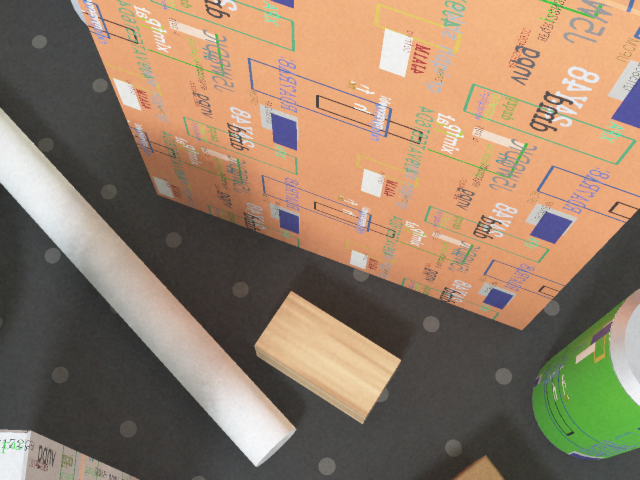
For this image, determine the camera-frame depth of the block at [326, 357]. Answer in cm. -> The camera is 45.1 centimeters from the block at [326, 357].
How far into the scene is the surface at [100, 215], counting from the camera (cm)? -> It's about 49.8 centimeters away.
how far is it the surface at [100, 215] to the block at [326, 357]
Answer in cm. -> About 14.0 centimeters.
